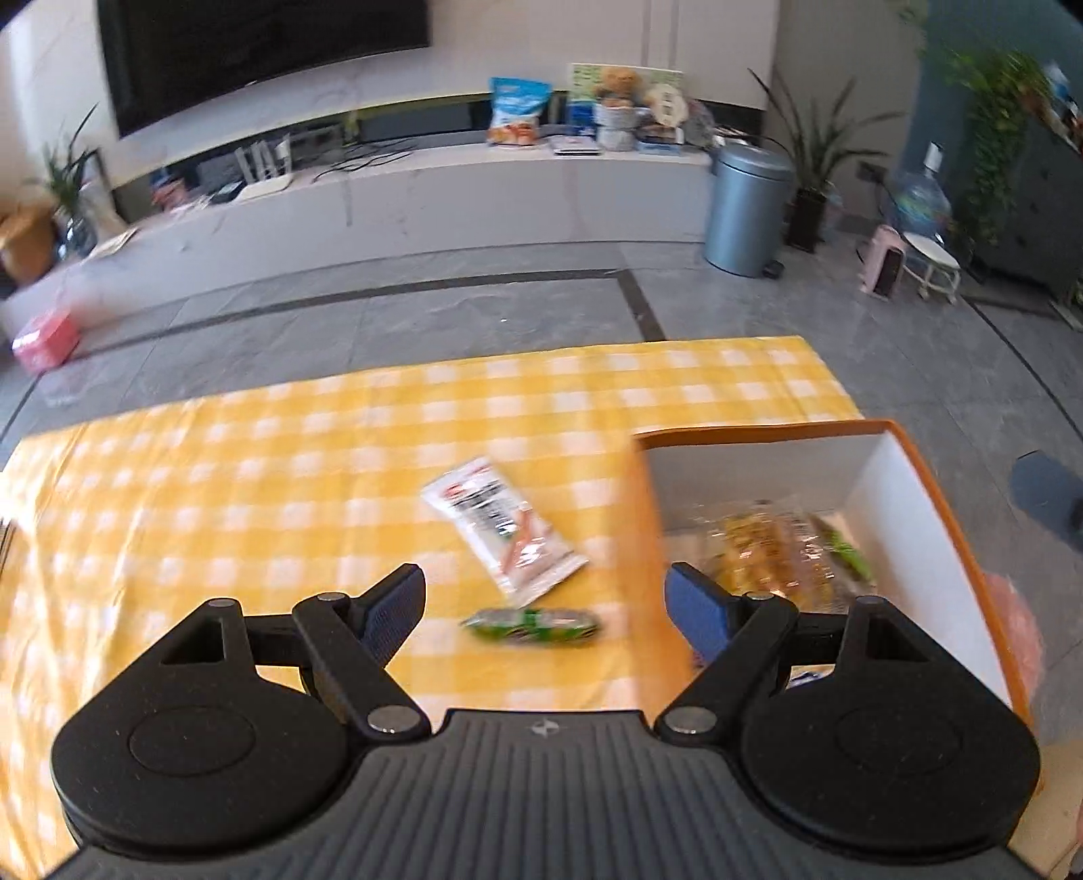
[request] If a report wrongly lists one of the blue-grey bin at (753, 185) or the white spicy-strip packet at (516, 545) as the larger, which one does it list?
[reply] the white spicy-strip packet
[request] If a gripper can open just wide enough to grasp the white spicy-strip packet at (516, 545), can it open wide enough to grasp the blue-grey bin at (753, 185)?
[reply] no
